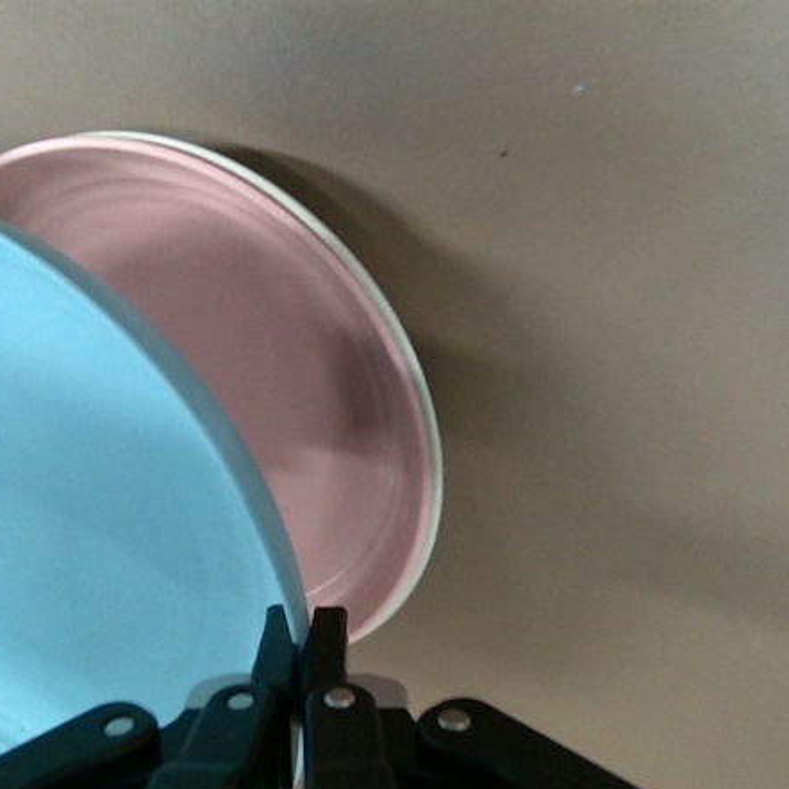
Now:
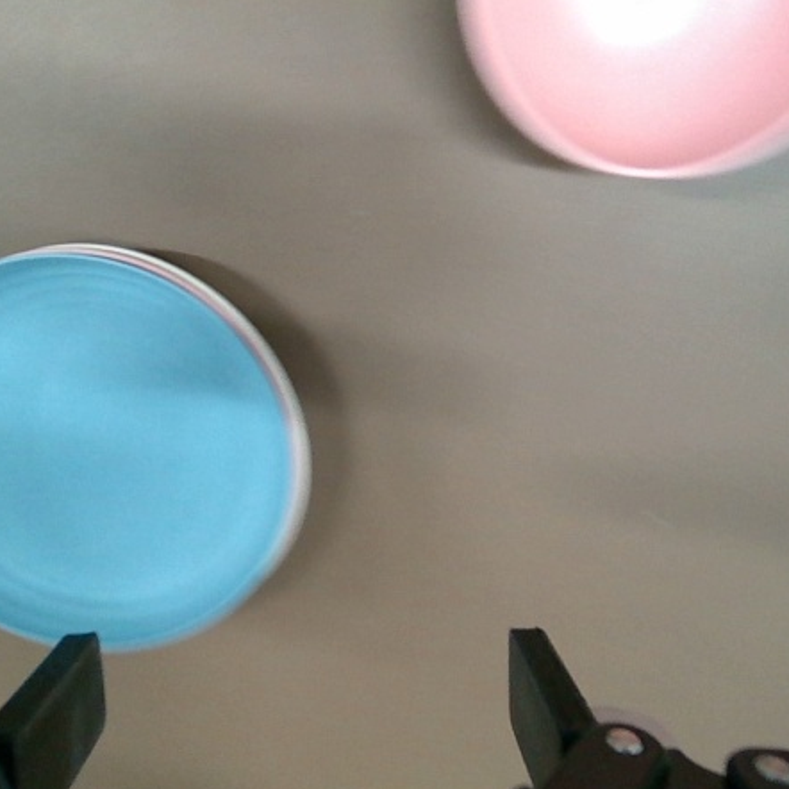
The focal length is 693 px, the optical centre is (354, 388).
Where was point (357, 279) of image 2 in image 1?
[562, 212]
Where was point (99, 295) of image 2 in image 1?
[151, 216]
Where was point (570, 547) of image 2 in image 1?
out of view
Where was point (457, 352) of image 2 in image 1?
[726, 352]
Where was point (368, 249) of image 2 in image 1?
[588, 159]
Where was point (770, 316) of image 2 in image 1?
out of view
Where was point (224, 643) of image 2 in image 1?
hidden
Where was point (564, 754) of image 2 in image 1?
on the gripper
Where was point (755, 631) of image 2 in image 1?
out of view
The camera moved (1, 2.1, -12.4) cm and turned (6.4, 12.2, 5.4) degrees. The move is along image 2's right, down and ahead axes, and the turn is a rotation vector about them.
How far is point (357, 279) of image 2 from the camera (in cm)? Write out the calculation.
In image 1: (562, 212)
Lens distortion: small
Without the rotation = (562, 212) rotated by (-6.4, -12.2, -5.4) degrees = (393, 287)
Shift in x = 393 - 357 = 36 px
Pixels from centre = 393 - 354 = 39 px
Depth = (focal length * move right - pixels from centre * move ahead) / shift = (693 * 1 - 39 * (-12.4)) / 36 = (693 - (-483.6)) / 36 = 1176.6 / 36 = 32.7 cm
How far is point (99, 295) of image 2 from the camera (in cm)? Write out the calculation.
In image 1: (151, 216)
Lens distortion: small
Without the rotation = (151, 216) rotated by (-6.4, -12.2, -5.4) degrees = (-30, 313)
Shift in x = -30 - 99 = -129 px
Pixels from centre = -30 - 354 = -384 px
Depth = (focal length * move right - pixels from centre * move ahead) / shift = (693 * 1 - (-384) * (-12.4)) / (-129) = (693 - 4761.6) / (-129) = -4068.6 / (-129) = 31.5 cm
